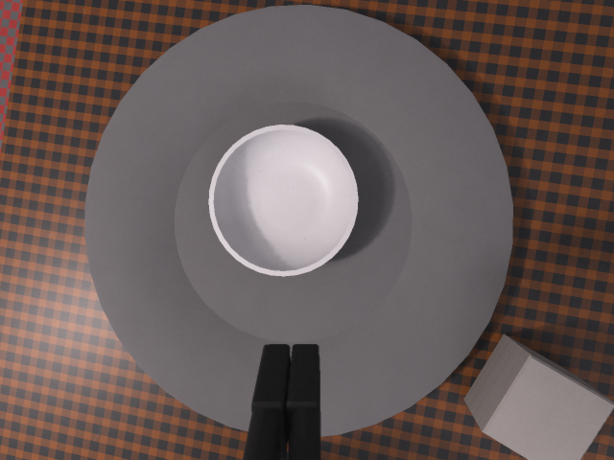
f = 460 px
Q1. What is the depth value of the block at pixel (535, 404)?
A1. It's about 9.2 in away.

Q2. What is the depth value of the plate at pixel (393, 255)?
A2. It's about 11.2 in away.

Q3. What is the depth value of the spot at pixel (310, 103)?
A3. It's about 11.4 in away.

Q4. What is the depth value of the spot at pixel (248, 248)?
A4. It's about 11.1 in away.

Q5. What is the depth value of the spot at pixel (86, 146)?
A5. It's about 12.3 in away.

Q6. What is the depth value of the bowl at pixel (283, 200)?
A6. It's about 11.3 in away.

